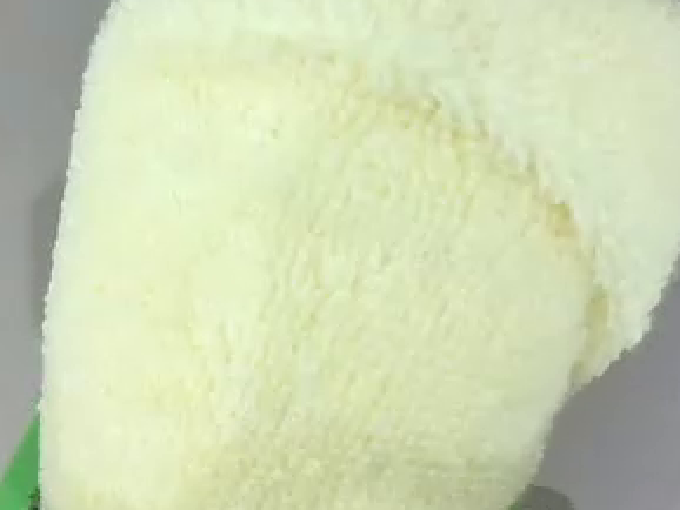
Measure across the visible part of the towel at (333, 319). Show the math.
Real span ≈ 6.3 cm
Edge pixels: (53, 274), (606, 364)
Span in the image = √((606 − 53)² + (364 − 274)²) = 560 px
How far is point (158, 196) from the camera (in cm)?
8.3
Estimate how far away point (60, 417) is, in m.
0.094
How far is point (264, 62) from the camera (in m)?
0.078
